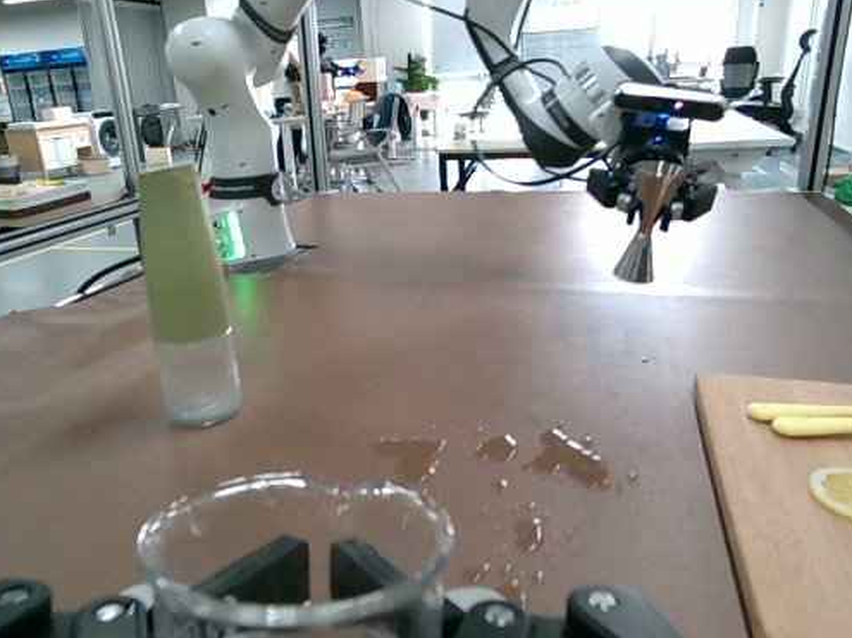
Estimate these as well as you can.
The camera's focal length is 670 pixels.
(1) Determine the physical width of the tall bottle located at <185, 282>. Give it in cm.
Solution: 6.7 centimetres
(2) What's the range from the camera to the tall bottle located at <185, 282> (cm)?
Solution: 57.7 centimetres
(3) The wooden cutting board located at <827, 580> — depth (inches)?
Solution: 14.4 inches
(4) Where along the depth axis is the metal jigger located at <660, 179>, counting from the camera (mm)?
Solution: 732 millimetres
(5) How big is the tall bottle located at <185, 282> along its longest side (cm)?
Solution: 23.5 centimetres
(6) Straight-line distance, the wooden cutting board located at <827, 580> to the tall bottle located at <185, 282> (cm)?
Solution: 49.7 centimetres
